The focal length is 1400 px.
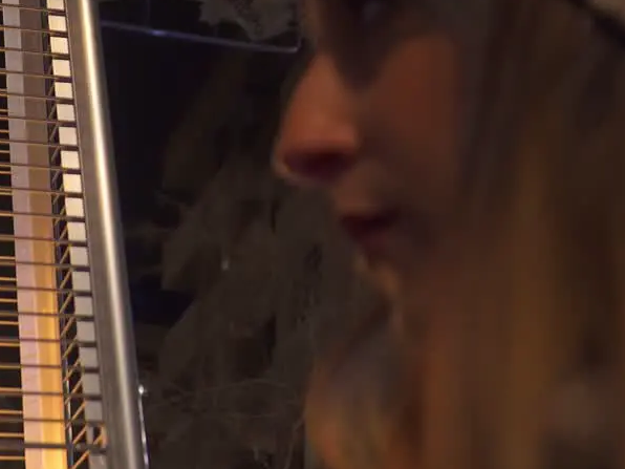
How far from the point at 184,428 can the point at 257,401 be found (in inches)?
12.2

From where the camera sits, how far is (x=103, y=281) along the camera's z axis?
1173 mm

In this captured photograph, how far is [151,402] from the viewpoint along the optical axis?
218 inches

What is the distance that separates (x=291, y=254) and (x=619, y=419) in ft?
16.0

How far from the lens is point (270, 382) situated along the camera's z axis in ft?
17.1

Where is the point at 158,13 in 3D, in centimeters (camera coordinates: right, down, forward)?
(-46, -66, 415)

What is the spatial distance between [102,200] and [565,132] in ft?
3.02

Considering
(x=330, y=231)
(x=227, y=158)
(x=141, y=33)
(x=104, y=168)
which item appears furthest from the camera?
(x=227, y=158)

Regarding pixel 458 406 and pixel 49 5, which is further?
pixel 49 5

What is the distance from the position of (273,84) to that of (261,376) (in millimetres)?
1228

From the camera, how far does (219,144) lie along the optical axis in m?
6.13

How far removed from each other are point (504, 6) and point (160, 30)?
3.80m

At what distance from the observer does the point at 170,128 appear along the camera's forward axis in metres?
5.51

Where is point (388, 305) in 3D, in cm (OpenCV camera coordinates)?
(2, 2, 44)

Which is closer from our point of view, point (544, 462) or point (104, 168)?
point (544, 462)

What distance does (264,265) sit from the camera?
540cm

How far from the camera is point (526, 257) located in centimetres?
34

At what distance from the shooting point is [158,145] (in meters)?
5.47

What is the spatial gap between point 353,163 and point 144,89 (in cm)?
467

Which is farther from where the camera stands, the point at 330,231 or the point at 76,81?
the point at 76,81

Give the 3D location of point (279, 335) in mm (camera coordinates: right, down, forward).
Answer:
(-126, 383, 5315)

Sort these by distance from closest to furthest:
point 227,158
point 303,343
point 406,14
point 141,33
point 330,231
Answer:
1. point 406,14
2. point 330,231
3. point 141,33
4. point 303,343
5. point 227,158

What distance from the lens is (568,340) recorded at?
332 mm
